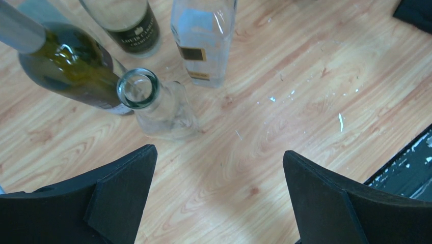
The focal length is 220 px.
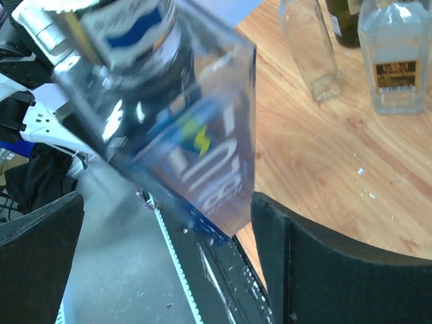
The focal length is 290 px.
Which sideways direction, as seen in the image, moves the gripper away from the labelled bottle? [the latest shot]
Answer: left
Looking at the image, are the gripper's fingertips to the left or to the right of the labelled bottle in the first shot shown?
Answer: right
